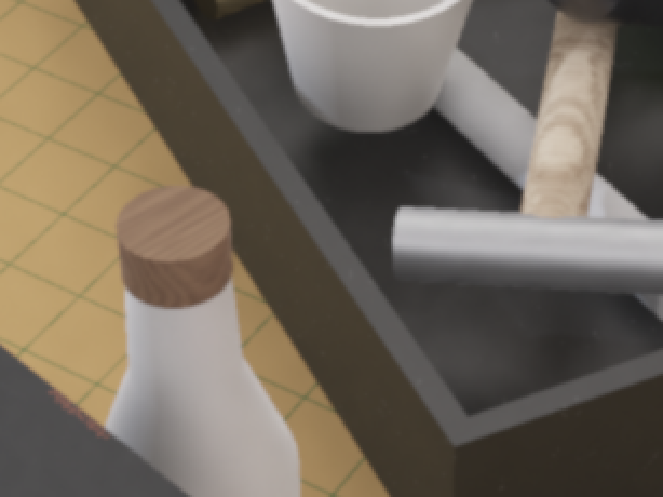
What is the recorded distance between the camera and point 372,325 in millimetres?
821

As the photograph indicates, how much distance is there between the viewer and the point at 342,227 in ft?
3.171

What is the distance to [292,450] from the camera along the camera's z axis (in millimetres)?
686

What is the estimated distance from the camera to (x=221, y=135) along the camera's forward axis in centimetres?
92.6

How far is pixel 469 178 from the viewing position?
38.87 inches

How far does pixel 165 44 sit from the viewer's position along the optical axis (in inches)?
37.95

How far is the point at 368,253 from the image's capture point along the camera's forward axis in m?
0.955

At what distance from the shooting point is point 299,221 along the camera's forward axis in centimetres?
86.4
